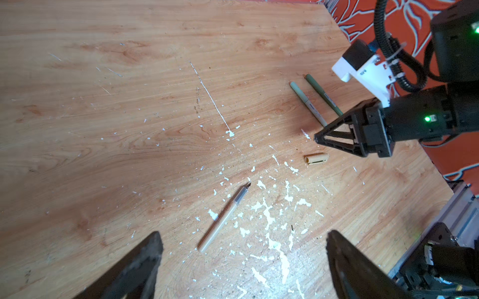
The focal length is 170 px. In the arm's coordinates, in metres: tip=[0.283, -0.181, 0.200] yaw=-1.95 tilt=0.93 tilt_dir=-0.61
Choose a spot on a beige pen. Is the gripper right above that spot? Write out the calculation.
Beige pen: pixel (232, 207)
Where the gripper would land: (206, 231)
Offset right in the image ~ 0.038 m
Offset up in the image ~ 0.032 m
Image right, in the arm's axes = (cos(yaw), sin(yaw)) = (cos(-1.95), sin(-1.95)) = (-0.370, -0.929)
Image up, in the arm's axes = (-sin(yaw), cos(yaw)) = (0.929, -0.370)
Move = offset right * image right + offset up * image up = 0.038 * (-0.370, -0.929) + 0.032 * (0.929, -0.370) = (0.016, -0.047) m
Goal = tip + move = (0.283, -0.181) + (0.016, -0.047) = (0.299, -0.228) m
Distance to move = sqrt(0.016**2 + (-0.047)**2) = 0.050 m
Lined up (within 0.02 m)? 0.050 >= 0.02, so no
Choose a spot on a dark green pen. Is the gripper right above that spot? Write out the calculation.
Dark green pen: pixel (308, 77)
Where the gripper would land: (206, 231)
Offset right in the image ~ 0.236 m
Offset up in the image ~ 0.339 m
Image right, in the arm's axes = (cos(yaw), sin(yaw)) = (cos(-1.95), sin(-1.95)) = (-0.370, -0.929)
Image up, in the arm's axes = (-sin(yaw), cos(yaw)) = (0.929, -0.370)
Move = offset right * image right + offset up * image up = 0.236 * (-0.370, -0.929) + 0.339 * (0.929, -0.370) = (0.228, -0.345) m
Goal = tip + move = (0.283, -0.181) + (0.228, -0.345) = (0.511, -0.526) m
Distance to move = sqrt(0.228**2 + (-0.345)**2) = 0.414 m
Lined up (within 0.02 m)? 0.414 >= 0.02, so no
